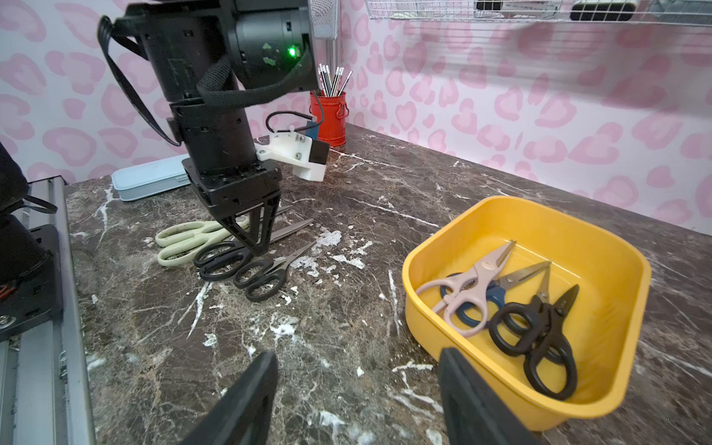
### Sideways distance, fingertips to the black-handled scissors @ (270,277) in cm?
Left: 10.2 cm

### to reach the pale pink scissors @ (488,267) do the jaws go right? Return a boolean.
True

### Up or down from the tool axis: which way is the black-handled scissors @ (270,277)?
Down

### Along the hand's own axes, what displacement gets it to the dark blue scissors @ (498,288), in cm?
Right: 16.4 cm; down: 10.2 cm; forward: 16.4 cm

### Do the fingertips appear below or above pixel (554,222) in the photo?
Below

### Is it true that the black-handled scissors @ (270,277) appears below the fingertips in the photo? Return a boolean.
False

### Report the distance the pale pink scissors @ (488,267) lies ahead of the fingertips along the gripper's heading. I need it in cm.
18.3 cm

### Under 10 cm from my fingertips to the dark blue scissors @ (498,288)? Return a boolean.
False

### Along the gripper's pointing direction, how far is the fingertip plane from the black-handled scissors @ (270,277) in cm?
18.0 cm

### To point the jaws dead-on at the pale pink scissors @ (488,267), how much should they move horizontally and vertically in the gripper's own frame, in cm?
Right: 15.9 cm; down: 9.0 cm

